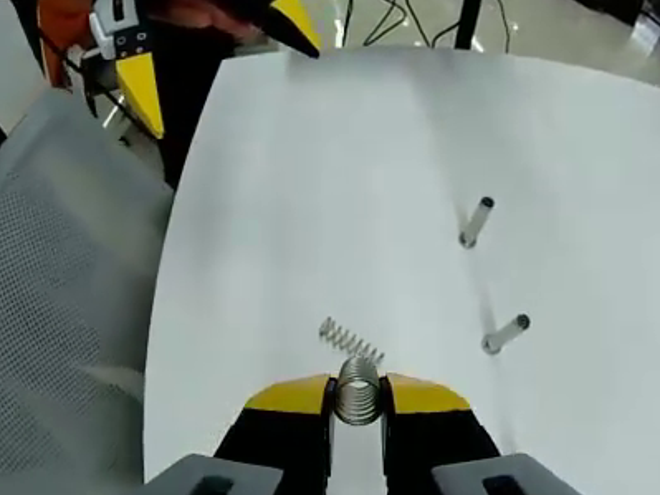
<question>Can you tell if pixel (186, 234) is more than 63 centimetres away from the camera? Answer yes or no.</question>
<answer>no</answer>
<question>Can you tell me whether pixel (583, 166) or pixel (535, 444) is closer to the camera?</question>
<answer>Comparing pixel (583, 166) with pixel (535, 444), the nearer to the camera is pixel (535, 444).</answer>
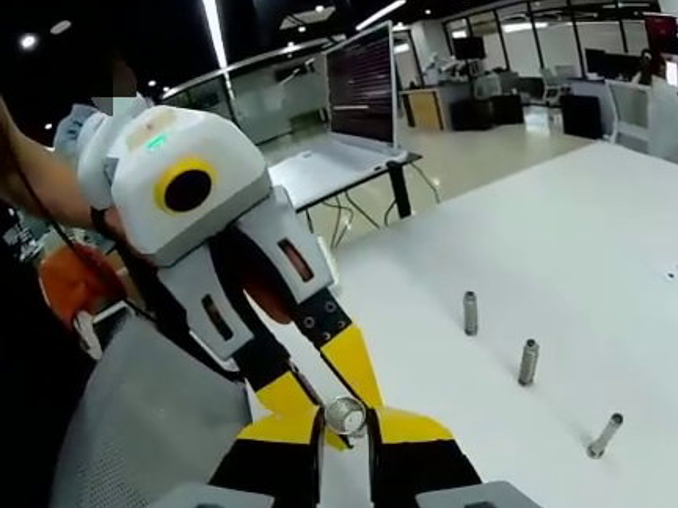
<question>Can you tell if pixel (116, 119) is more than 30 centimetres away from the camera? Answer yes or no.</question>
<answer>no</answer>
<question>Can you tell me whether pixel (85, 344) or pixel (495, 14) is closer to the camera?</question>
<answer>Comparing pixel (85, 344) with pixel (495, 14), the nearer to the camera is pixel (85, 344).</answer>
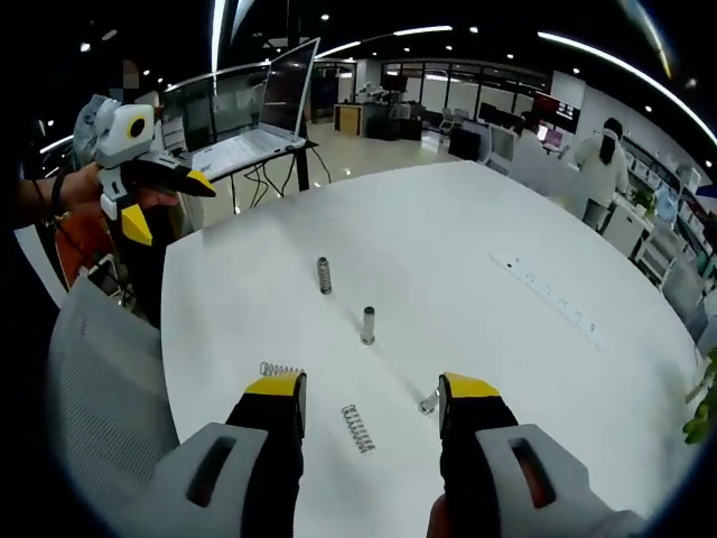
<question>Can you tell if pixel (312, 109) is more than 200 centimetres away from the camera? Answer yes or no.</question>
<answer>yes</answer>
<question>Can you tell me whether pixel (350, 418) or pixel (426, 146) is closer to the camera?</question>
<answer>Comparing pixel (350, 418) with pixel (426, 146), the nearer to the camera is pixel (350, 418).</answer>
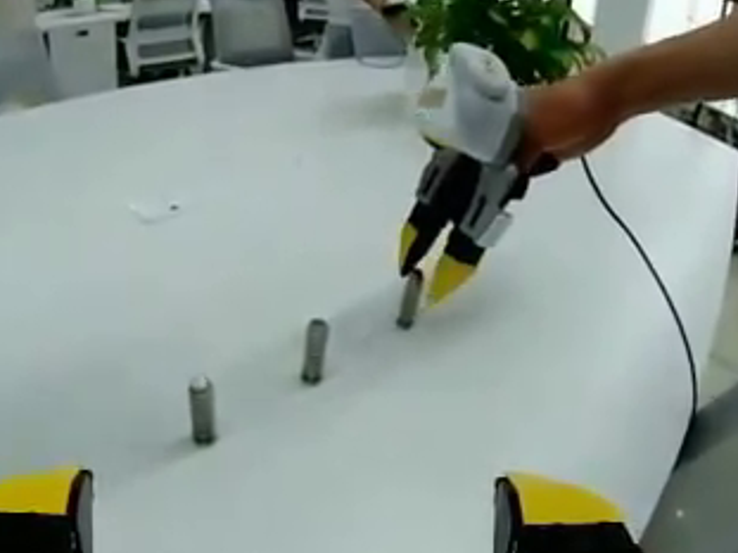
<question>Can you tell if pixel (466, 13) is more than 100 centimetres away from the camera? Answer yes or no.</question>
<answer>no</answer>
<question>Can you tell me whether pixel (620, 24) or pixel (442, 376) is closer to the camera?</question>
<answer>Comparing pixel (620, 24) with pixel (442, 376), the nearer to the camera is pixel (442, 376).</answer>
